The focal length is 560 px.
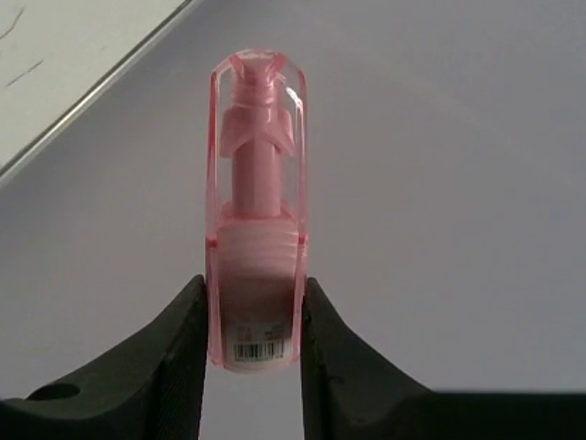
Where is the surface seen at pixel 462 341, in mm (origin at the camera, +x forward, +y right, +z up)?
(408, 124, -89)

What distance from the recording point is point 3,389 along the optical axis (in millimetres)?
399

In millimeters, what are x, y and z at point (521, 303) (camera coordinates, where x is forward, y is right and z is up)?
(418, 171, -63)

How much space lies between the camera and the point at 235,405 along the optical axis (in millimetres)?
394

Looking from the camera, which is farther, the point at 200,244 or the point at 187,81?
the point at 187,81

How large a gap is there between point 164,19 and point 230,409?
0.32m

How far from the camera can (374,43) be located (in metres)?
0.51

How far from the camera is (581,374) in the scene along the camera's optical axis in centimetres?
39.8

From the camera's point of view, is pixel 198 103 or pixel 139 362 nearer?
pixel 139 362

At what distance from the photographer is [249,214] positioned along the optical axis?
0.13m

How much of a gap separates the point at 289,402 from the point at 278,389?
0.039 ft

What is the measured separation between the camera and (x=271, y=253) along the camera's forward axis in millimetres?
131

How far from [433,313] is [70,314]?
275 mm

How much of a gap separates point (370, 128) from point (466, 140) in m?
0.08

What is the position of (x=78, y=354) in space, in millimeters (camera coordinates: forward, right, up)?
(408, -160, -100)

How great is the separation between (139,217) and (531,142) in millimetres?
331

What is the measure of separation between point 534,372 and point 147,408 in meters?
0.39

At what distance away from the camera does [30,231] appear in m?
0.44

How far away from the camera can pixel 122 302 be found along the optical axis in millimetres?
422

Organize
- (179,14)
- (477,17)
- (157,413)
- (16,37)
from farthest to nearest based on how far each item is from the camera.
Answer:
(477,17) > (179,14) > (16,37) > (157,413)

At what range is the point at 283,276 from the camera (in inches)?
5.26

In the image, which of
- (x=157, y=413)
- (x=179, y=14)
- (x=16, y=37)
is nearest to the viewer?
(x=157, y=413)

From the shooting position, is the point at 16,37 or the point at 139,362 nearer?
the point at 139,362
